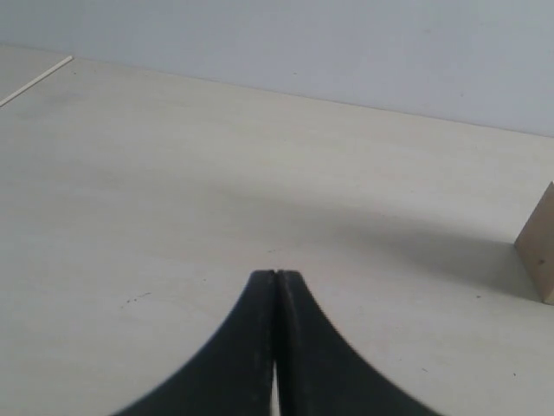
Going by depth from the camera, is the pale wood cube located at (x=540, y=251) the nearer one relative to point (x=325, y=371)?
no

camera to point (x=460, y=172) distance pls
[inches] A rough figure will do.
21 in

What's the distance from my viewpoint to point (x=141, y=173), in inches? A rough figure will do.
18 in

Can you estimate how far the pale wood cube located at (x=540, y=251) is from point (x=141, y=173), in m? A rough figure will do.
0.39 m

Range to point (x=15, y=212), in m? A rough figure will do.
0.38 m

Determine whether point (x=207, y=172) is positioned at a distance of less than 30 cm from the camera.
no

